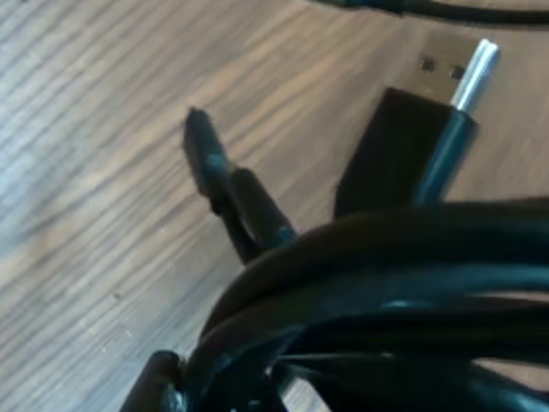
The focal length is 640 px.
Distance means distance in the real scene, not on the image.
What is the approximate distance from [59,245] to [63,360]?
0.05 m

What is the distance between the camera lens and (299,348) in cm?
8.3

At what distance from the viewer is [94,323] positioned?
0.28m

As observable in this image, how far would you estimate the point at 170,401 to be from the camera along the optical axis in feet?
0.25

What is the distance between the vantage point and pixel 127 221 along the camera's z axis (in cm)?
28.7

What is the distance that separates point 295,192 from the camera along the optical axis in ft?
1.11

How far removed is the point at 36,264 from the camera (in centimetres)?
26.4

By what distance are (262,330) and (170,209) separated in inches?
8.92

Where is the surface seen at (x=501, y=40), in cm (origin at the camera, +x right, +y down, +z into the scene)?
(15.3, -11.3, 43.9)

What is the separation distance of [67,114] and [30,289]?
0.255 feet

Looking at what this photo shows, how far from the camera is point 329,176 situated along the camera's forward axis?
35.3cm

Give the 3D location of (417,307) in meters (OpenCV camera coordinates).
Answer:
(0.016, 0.011, 0.075)

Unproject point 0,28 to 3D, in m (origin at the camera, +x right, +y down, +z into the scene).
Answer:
(-0.117, -0.076, 0.257)

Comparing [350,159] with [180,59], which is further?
[350,159]

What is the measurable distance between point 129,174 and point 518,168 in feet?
0.91

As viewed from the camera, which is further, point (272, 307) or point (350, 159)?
point (350, 159)

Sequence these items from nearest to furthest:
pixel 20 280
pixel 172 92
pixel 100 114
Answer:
pixel 20 280
pixel 100 114
pixel 172 92

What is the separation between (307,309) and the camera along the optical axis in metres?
0.08

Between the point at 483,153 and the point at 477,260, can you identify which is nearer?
the point at 477,260

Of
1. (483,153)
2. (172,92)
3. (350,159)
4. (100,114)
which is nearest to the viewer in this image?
(100,114)

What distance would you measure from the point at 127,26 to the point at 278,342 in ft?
0.80

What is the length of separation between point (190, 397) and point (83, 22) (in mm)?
238

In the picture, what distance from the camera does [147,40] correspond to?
295 millimetres
